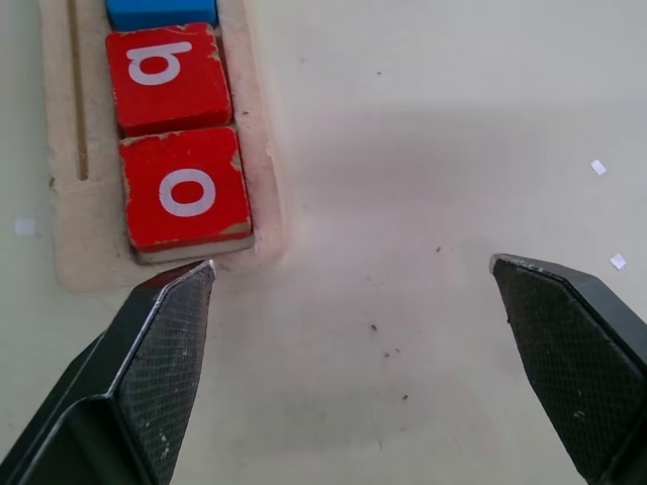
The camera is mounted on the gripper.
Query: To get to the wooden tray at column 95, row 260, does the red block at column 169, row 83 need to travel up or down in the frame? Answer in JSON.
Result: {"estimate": "down"}
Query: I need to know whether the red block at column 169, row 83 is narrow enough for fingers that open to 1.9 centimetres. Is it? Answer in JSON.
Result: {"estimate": false}
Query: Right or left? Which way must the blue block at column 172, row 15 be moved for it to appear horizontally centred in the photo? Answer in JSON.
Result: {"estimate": "right"}
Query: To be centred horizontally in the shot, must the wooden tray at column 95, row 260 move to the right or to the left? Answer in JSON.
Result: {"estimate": "right"}
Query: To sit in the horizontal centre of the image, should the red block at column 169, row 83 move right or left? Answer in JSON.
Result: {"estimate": "right"}
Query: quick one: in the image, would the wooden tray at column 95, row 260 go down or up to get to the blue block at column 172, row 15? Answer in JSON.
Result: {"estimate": "up"}
